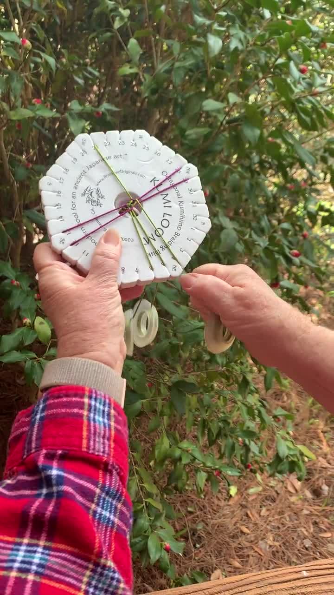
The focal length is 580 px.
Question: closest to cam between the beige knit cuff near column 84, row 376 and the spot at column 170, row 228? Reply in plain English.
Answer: Weighing the beige knit cuff near column 84, row 376 against the spot at column 170, row 228 for camera distance, the nearer is the beige knit cuff near column 84, row 376.

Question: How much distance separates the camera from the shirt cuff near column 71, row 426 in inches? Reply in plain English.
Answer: Along the camera's viewing axis, the shirt cuff near column 71, row 426 is 19.0 inches out.

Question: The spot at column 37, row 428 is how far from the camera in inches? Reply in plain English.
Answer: The z-distance from the camera to the spot at column 37, row 428 is 19.3 inches.

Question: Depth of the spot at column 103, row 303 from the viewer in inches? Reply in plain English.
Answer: The estimated depth of the spot at column 103, row 303 from the camera is 22.7 inches.

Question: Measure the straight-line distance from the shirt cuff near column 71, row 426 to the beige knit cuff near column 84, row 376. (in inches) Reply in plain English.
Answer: Taking depth into account, the shirt cuff near column 71, row 426 and the beige knit cuff near column 84, row 376 are 2.0 inches apart.

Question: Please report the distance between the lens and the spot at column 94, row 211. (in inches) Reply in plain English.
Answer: The z-distance from the camera to the spot at column 94, row 211 is 25.0 inches.

